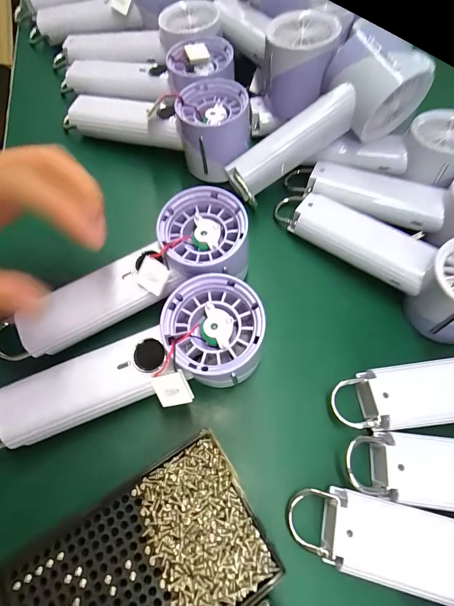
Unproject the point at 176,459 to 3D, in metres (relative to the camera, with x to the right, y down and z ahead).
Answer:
(-0.032, 0.098, 0.201)

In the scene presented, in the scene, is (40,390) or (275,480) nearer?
(40,390)

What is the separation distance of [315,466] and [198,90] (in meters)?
0.32

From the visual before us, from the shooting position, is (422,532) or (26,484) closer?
(422,532)

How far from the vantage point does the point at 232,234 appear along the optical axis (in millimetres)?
229

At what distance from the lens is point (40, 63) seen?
1.282 feet

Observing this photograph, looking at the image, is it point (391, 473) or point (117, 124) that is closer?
point (391, 473)

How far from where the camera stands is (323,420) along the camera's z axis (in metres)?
0.24

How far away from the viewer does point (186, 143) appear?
10.97 inches

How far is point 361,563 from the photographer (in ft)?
0.58

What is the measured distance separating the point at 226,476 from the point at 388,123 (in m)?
0.32

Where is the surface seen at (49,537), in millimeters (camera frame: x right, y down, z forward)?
(-103, 136, 187)

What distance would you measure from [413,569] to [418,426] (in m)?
0.08

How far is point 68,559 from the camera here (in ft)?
0.60

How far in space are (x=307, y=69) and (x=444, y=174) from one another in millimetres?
147

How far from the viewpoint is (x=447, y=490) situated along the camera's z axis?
0.629ft

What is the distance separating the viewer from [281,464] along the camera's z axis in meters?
0.24

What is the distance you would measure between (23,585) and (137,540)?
0.06m

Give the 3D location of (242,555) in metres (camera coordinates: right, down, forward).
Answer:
(0.009, 0.142, 0.181)

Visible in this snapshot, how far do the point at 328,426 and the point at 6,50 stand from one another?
0.72m

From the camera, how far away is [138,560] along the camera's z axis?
18.3 cm

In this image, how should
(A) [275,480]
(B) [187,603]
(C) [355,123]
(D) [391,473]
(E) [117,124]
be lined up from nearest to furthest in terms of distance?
(B) [187,603], (D) [391,473], (A) [275,480], (C) [355,123], (E) [117,124]

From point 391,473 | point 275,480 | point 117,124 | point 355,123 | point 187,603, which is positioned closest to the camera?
point 187,603
